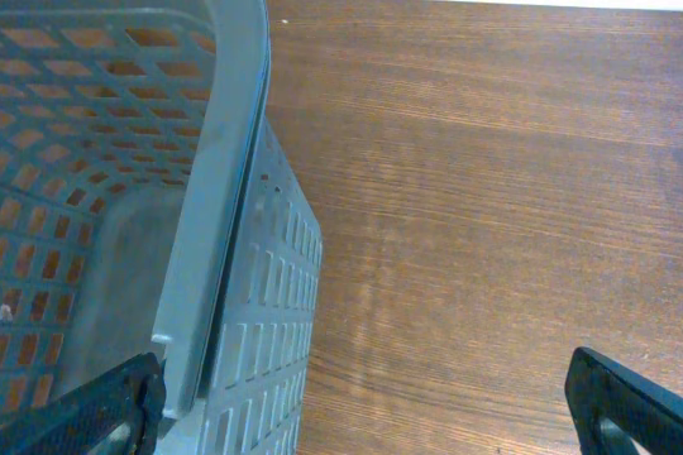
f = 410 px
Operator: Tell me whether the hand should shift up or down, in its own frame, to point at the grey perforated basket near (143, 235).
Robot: down
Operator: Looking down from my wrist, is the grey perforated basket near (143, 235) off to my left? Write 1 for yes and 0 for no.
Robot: 1
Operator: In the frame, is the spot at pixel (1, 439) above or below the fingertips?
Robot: below
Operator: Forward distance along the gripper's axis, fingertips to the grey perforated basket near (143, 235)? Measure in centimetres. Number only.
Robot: 28.1
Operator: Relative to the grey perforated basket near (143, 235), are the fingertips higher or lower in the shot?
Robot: lower
